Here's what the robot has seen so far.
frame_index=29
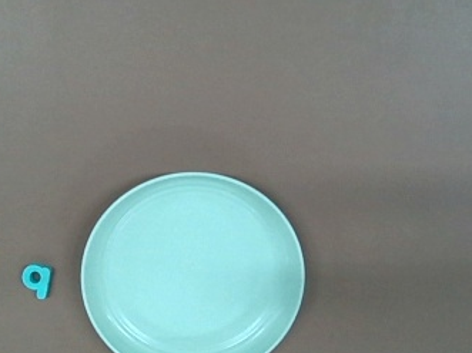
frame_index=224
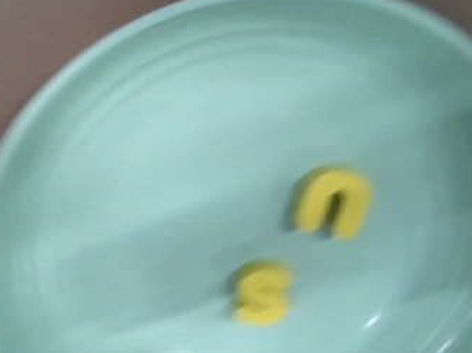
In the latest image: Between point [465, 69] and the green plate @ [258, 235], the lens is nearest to point [465, 69].
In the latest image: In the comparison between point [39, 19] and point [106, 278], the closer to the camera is point [39, 19].
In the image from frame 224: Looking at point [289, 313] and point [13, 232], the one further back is point [289, 313].
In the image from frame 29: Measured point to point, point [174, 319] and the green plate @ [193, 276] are 4.6 cm apart.
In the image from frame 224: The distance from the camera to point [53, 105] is 16.0 cm.
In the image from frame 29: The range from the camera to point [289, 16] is 47.5 cm.
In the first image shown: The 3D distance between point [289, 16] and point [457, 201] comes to 22.6 cm.
